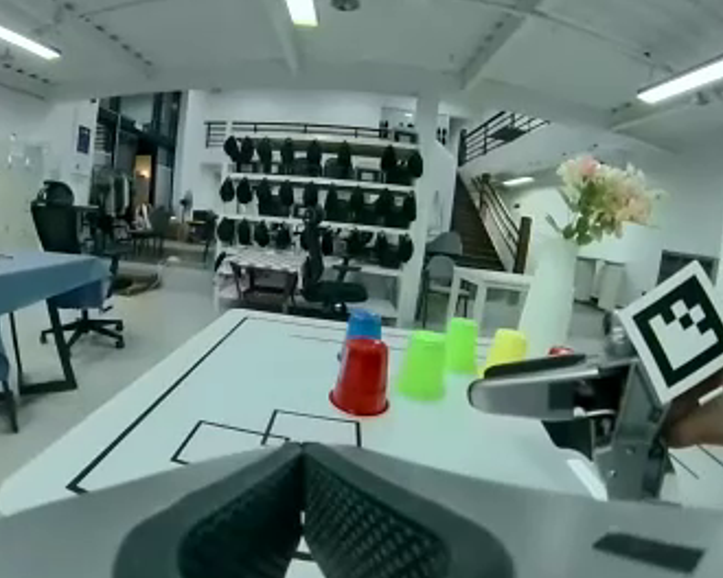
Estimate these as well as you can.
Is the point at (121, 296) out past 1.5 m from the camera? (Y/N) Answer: Y
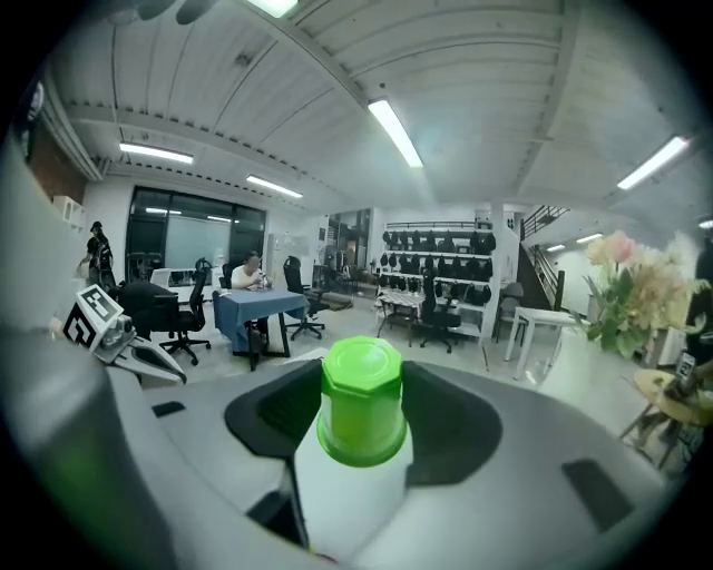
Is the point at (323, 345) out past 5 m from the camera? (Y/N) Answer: N
